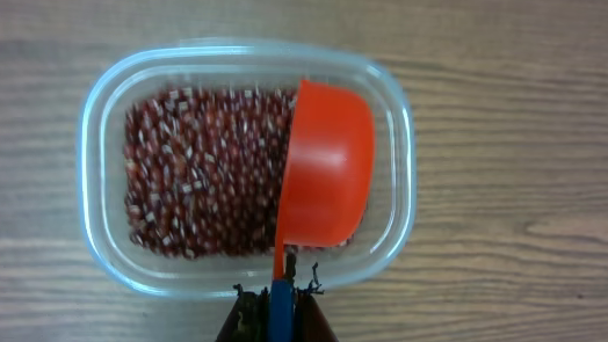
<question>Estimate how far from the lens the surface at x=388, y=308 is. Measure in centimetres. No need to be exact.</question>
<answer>27 centimetres</answer>
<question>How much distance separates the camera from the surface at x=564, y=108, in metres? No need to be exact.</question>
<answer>0.31 metres</answer>
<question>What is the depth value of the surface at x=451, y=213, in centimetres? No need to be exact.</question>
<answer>28 centimetres</answer>
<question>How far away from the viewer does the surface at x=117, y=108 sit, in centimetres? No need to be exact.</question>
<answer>17 centimetres</answer>
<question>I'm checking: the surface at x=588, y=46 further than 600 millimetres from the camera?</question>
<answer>no</answer>
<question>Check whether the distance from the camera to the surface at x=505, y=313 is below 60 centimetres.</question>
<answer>yes</answer>
